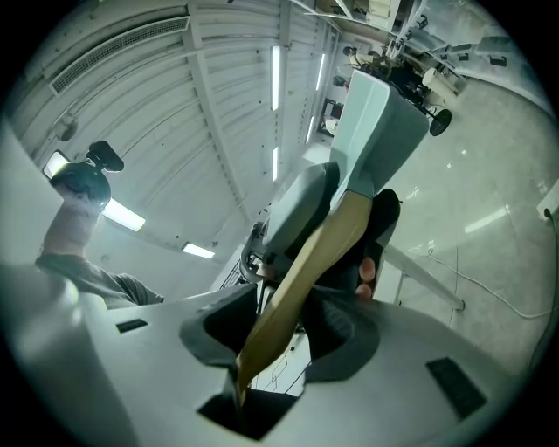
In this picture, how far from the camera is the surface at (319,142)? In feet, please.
15.4 feet.
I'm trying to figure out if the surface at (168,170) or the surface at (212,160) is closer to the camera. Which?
The surface at (168,170).
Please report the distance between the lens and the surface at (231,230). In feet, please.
12.9 feet.
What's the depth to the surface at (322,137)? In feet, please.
15.4 feet.
